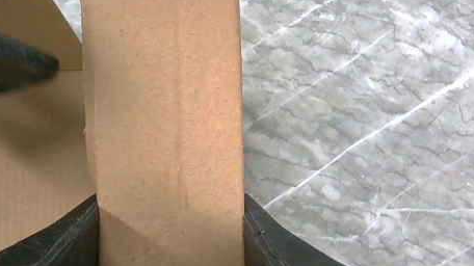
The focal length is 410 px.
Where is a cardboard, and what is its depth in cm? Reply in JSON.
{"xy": [160, 16], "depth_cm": 12.3}
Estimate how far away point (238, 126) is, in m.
0.121
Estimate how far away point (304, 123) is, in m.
0.216
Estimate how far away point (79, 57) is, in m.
0.210
